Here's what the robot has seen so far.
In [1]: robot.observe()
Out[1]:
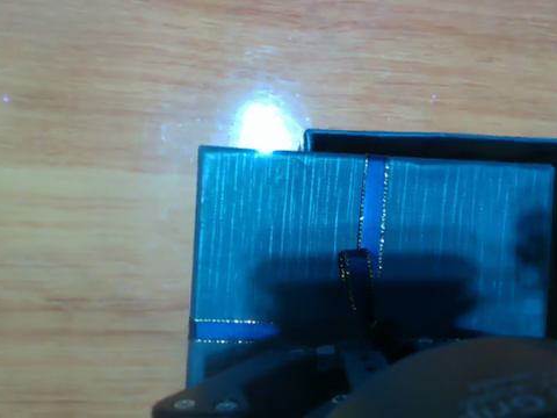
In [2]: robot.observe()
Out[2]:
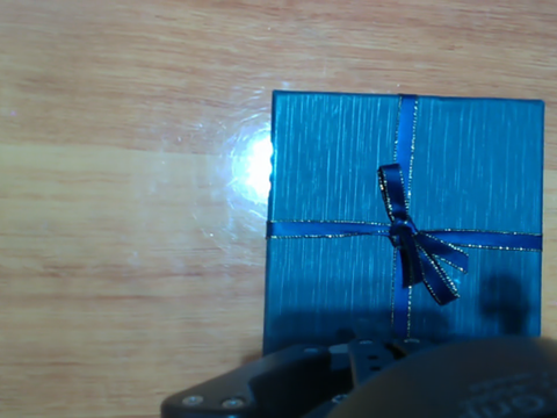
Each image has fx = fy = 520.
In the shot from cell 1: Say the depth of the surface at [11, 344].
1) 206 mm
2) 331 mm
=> 2)
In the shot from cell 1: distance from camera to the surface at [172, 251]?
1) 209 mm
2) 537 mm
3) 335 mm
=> 3)
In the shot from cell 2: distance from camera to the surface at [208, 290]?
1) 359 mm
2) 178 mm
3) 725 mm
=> 1)
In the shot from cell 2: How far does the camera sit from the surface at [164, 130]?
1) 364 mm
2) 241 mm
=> 1)
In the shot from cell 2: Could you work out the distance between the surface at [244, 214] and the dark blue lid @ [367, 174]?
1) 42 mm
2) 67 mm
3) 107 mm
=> 3)
